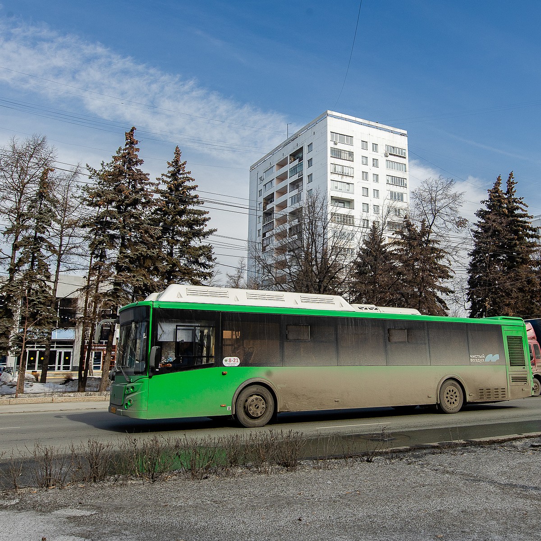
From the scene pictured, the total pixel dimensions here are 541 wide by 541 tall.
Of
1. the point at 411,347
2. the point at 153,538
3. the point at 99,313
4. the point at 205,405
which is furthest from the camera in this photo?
the point at 99,313

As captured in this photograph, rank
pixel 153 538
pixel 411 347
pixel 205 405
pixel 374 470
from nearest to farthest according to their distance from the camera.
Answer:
pixel 153 538, pixel 374 470, pixel 205 405, pixel 411 347

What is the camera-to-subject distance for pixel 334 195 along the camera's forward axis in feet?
259

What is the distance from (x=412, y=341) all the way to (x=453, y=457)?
7.52m

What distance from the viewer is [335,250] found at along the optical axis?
34.4 metres

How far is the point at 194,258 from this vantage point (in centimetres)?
3103

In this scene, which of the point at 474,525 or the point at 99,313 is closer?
the point at 474,525

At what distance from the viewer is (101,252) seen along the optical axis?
2725cm

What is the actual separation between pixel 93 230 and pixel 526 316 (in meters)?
33.5

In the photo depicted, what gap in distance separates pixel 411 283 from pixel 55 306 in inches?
833

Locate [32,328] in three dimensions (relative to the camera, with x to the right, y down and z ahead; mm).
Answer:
(-11888, 2890, 25609)

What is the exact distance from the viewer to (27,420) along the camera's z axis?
14.7 meters

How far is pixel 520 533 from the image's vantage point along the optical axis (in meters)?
4.55

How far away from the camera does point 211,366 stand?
39.9ft

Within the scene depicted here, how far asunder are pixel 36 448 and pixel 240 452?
3.86 m

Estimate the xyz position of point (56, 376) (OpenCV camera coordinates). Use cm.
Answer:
(-1935, 959, 4634)

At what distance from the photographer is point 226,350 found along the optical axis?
12461 millimetres

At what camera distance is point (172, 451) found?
26.8 ft

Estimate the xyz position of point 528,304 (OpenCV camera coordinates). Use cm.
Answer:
(2063, 268, 4103)

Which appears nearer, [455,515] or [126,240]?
[455,515]

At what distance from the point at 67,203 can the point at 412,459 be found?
23.2m

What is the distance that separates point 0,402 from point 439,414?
16814 millimetres
